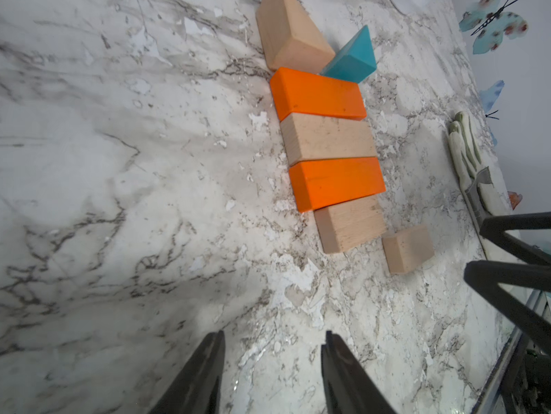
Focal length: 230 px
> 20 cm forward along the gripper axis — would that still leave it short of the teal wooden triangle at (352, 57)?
no
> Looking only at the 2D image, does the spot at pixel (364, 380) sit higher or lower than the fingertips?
lower
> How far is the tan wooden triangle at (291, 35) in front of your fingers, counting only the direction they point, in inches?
4.2 in
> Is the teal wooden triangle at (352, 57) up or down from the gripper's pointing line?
up
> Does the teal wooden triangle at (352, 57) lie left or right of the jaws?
right
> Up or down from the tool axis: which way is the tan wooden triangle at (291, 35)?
up
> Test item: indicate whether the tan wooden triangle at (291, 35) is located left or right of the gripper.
right
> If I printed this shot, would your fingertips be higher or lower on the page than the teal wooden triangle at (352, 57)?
lower
